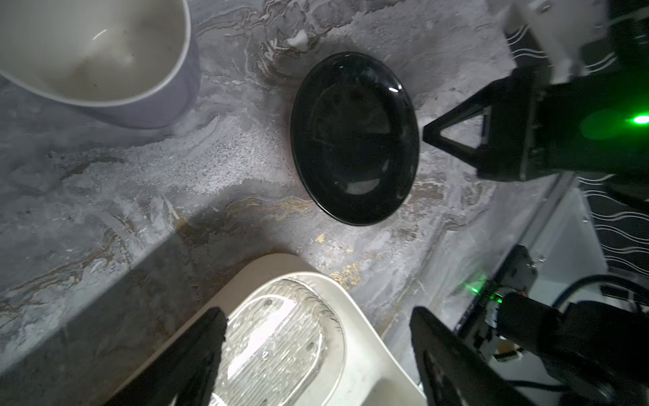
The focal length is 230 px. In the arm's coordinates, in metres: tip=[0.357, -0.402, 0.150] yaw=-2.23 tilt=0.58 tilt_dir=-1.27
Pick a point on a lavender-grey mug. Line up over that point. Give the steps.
Lavender-grey mug: at (98, 59)
Going straight down, the gripper lands at: (282, 269)
Offset right in the picture ~ -0.125 m
Offset up in the picture ~ 0.142 m
Picture right, in the arm's axes = (cos(yaw), sin(yaw)) = (cos(-2.23), sin(-2.23)) = (-0.612, -0.790)
Picture up, in the arm's axes = (-sin(yaw), cos(yaw)) = (0.790, -0.612)
Move = offset right * picture right + offset up * picture up = -0.125 * (-0.612, -0.790) + 0.142 * (0.790, -0.612) = (0.189, 0.012) m
New position = tip + move = (0.357, -0.402) + (0.189, 0.012) = (0.546, -0.390) m
Distance to move = sqrt(0.189**2 + 0.012**2) = 0.189 m
Lined up before moving (within 0.02 m)? 0.189 >= 0.02, so no
